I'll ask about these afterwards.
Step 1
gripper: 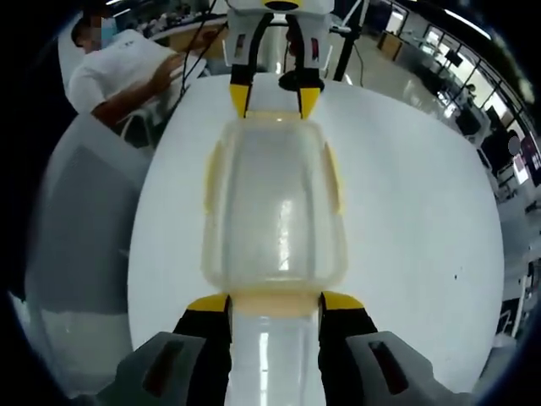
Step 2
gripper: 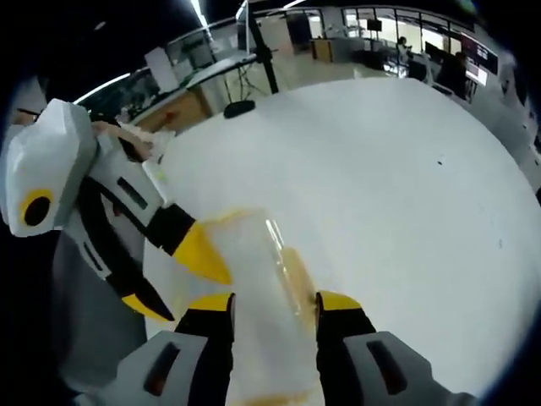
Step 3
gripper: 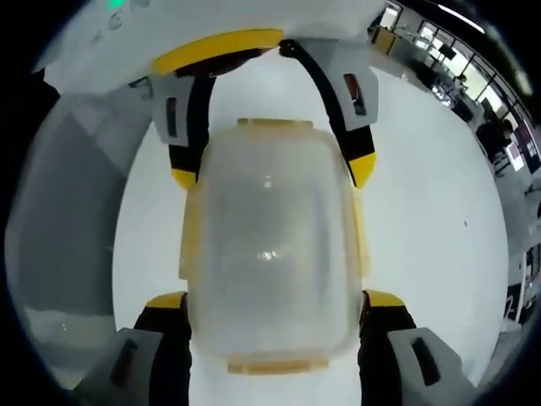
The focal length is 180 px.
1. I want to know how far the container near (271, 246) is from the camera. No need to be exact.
143mm, roughly.
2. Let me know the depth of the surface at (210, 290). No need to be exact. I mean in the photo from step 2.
It's 207mm away.
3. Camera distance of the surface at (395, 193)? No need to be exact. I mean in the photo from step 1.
It's 251mm away.
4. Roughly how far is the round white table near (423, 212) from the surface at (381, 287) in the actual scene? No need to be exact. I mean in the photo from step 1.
Best guess: 167mm.
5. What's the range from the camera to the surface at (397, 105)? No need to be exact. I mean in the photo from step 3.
Looks like 287mm.
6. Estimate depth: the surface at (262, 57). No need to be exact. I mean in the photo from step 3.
305mm, roughly.
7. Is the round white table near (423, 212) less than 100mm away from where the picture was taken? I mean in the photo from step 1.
Nope
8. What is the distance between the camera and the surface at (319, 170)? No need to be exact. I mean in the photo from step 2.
277mm, roughly.
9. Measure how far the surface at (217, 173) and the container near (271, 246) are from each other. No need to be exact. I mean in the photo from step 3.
~80mm
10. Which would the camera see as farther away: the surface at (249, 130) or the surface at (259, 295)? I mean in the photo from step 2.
I think the surface at (249, 130).
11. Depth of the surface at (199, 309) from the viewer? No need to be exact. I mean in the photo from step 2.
About 75mm.
